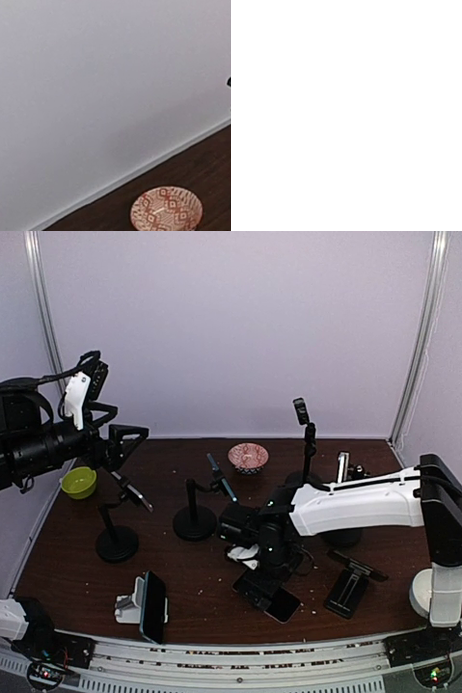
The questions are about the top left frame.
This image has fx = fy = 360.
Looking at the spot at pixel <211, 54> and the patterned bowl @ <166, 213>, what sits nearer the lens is the patterned bowl @ <166, 213>.
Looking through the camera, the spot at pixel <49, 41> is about 59.0 cm away.
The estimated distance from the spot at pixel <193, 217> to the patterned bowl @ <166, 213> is 5.4 cm.
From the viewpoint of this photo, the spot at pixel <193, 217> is 57.9 cm away.
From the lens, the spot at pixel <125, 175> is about 76.5 cm away.
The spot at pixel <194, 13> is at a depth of 72.7 cm.
